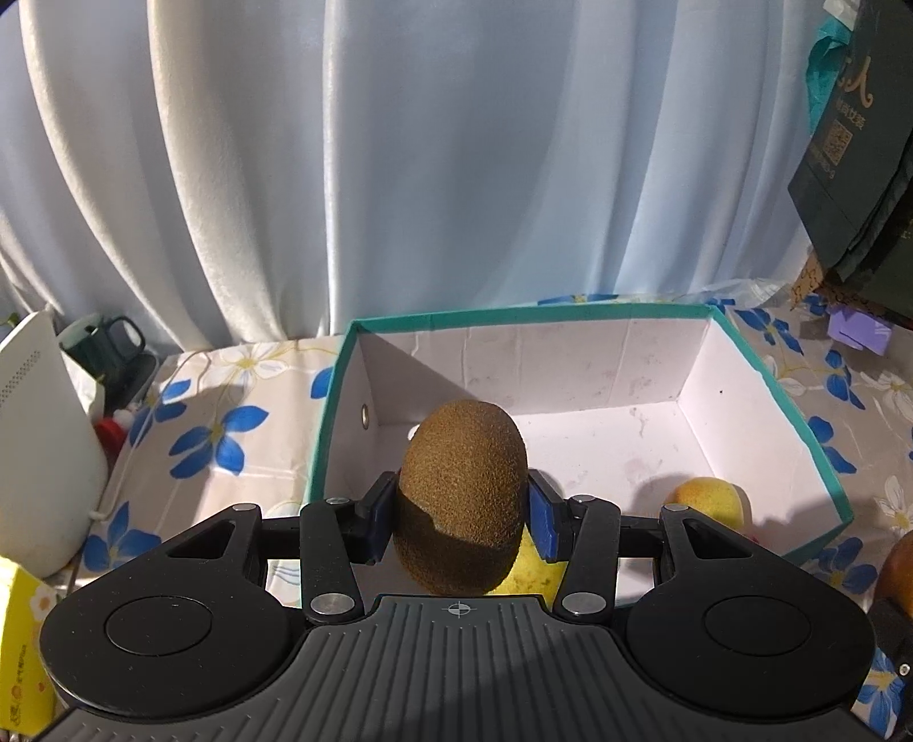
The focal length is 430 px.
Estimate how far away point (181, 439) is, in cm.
34.9
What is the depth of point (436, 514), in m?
0.119
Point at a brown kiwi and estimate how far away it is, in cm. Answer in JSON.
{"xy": [463, 491], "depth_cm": 12.1}
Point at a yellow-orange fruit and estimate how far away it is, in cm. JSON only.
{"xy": [711, 500], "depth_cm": 22.9}
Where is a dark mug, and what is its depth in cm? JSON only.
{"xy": [109, 343], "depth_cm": 37.9}
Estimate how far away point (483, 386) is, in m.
0.338
